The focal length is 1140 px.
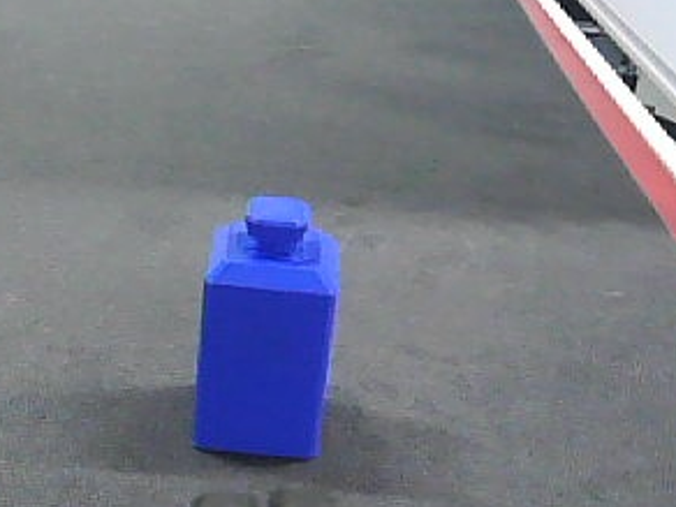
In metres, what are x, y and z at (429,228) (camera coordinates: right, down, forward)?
(0.050, -0.014, 0.632)

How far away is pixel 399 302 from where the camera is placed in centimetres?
54.6

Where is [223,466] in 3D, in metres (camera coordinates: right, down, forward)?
(-0.041, 0.076, 0.407)

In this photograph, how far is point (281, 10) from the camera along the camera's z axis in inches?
41.35

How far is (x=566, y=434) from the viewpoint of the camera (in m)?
0.458

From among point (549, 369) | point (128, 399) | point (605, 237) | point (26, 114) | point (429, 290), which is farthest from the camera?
point (26, 114)

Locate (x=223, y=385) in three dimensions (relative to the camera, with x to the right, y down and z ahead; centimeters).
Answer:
(-4.0, 4.7, 40.3)

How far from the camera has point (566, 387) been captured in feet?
1.607

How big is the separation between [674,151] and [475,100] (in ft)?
0.471

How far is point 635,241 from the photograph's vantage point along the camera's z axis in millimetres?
647

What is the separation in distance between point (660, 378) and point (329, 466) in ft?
0.560

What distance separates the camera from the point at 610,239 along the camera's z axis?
64.6cm

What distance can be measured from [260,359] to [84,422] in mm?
76

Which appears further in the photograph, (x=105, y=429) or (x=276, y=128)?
(x=276, y=128)

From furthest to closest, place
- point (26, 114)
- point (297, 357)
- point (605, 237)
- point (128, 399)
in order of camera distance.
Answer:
point (26, 114) → point (605, 237) → point (128, 399) → point (297, 357)

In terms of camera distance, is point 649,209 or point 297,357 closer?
point 297,357

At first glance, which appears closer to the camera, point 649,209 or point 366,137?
point 649,209

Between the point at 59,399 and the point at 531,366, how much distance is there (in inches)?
7.97

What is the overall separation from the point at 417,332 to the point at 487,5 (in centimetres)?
69.4

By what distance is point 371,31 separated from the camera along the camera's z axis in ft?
3.331

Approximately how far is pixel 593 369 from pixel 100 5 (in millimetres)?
642

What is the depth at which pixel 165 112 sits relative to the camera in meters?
0.758

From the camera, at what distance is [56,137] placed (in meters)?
0.691
